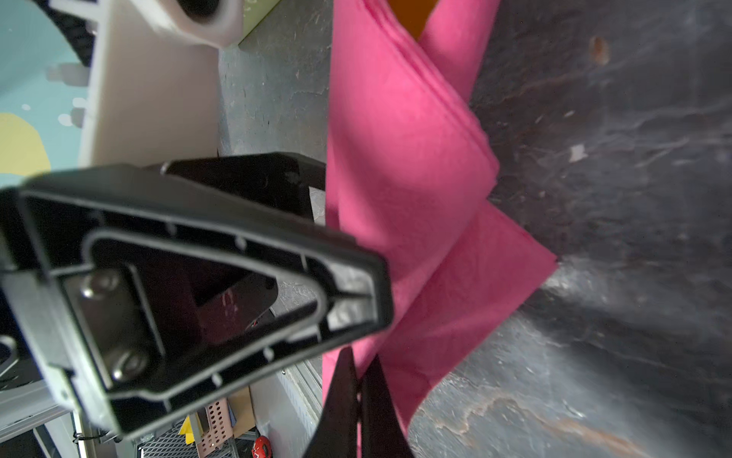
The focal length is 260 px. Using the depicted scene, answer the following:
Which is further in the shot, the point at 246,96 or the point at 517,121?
the point at 246,96

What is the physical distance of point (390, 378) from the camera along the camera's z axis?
97 millimetres

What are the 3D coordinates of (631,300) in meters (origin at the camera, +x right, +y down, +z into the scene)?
(0.077, 0.022, 0.073)

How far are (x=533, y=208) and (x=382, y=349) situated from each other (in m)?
0.071

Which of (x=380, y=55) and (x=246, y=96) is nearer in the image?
(x=380, y=55)

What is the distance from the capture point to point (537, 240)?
0.290 feet

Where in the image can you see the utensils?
[412,15]

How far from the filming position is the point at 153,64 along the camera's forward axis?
0.279ft

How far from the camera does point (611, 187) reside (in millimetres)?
71

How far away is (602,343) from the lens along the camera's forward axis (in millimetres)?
80

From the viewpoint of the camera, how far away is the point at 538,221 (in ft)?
0.286

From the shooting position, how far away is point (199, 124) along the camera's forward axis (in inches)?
4.09

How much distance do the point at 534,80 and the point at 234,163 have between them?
114 mm

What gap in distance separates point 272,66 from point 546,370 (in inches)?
10.59

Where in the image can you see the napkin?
[404,138]

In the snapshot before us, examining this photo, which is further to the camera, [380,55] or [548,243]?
[548,243]

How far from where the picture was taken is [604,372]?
8.1cm

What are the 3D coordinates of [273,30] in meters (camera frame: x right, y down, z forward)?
(-0.072, -0.148, 0.214)

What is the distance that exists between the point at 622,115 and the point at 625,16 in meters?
0.022
